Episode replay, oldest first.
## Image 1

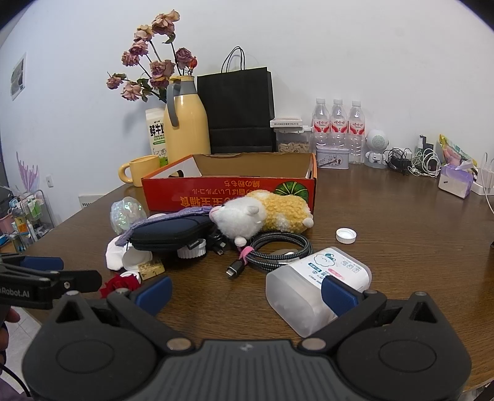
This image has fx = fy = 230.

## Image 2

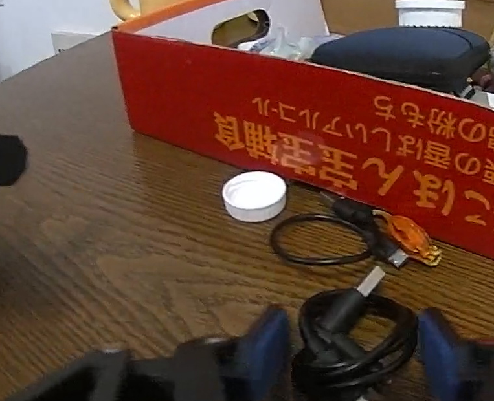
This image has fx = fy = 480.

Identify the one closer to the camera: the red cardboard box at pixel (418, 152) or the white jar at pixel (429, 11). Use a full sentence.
Out of the red cardboard box at pixel (418, 152) and the white jar at pixel (429, 11), closest to the camera is the red cardboard box.
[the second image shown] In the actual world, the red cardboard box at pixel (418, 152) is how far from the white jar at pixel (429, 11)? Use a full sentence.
The real-world distance between the red cardboard box at pixel (418, 152) and the white jar at pixel (429, 11) is approximately 11.2 cm.
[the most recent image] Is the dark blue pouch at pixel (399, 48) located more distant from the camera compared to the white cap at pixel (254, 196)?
no
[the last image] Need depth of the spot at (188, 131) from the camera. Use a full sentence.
The camera depth at the spot at (188, 131) is 27.6 cm.
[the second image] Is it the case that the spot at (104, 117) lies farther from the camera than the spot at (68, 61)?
no
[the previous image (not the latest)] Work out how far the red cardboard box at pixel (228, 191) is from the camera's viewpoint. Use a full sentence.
Measured from the camera, the red cardboard box at pixel (228, 191) is 37.8 cm away.
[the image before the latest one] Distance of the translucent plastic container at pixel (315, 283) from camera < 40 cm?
yes
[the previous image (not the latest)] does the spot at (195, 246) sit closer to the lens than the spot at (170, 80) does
yes
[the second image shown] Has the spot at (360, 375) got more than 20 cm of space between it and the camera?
no
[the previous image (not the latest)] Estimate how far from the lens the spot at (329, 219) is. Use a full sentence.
The z-distance from the camera to the spot at (329, 219) is 37.3 cm.
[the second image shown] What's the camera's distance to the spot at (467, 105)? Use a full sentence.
The camera sees the spot at (467, 105) at a depth of 15.6 cm.
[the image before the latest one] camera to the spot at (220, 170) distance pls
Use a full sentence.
Looking through the camera, the spot at (220, 170) is about 61.1 cm away.
